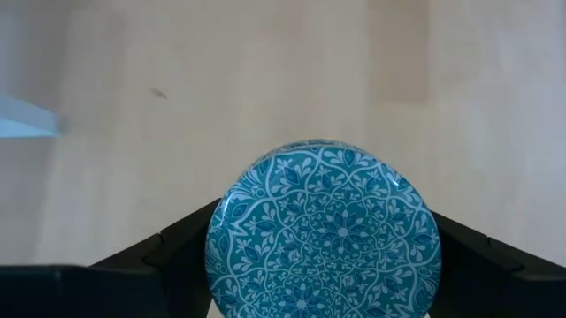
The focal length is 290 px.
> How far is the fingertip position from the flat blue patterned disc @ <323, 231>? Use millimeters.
Roughly 39 mm
